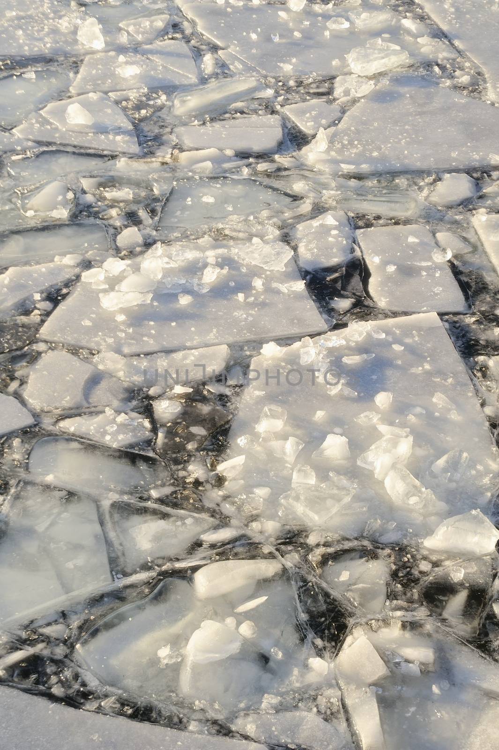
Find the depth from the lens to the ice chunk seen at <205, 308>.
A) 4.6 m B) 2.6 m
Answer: A) 4.6 m
